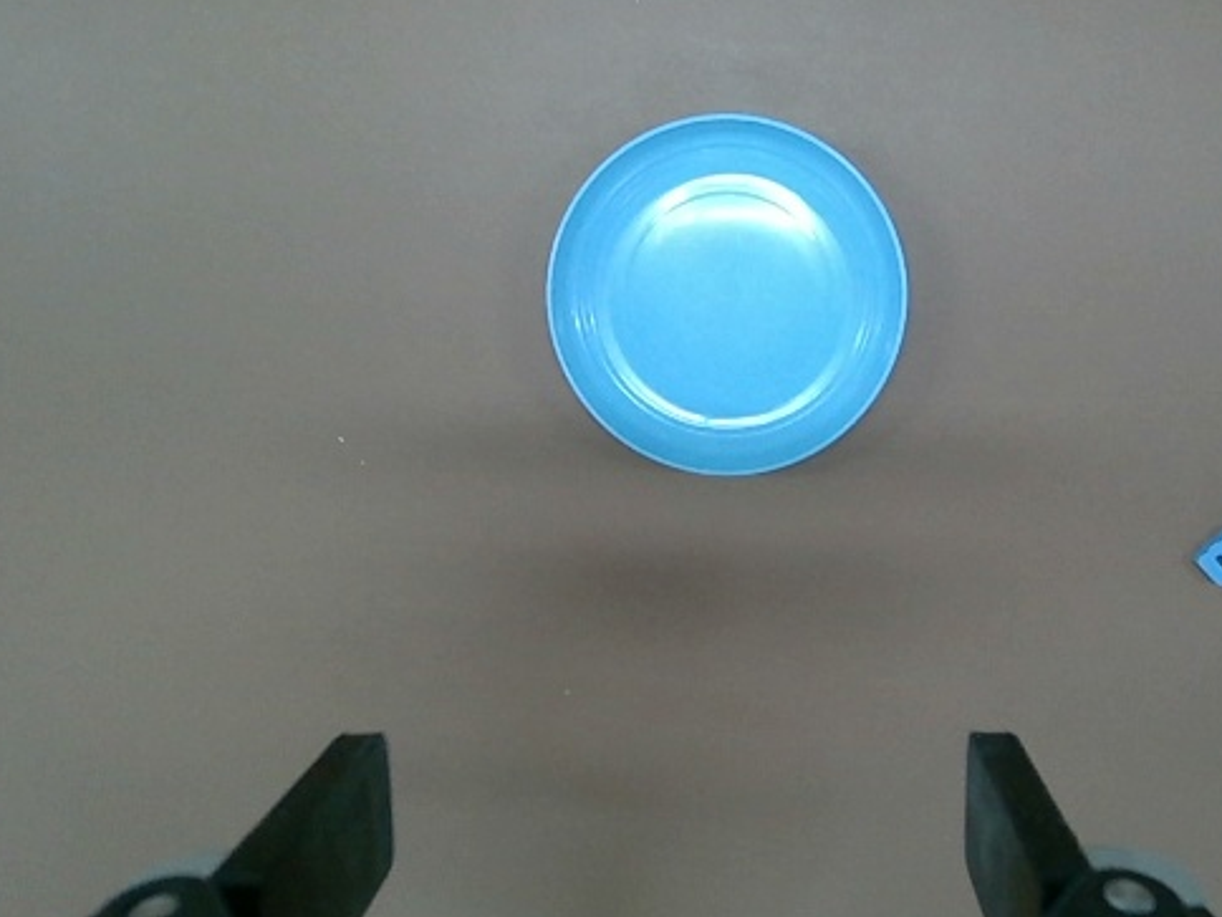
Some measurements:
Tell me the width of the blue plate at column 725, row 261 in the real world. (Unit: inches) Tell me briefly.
Somewhere near 7.7 in.
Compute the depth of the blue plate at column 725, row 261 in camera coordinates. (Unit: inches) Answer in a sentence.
The depth is 21.7 in.
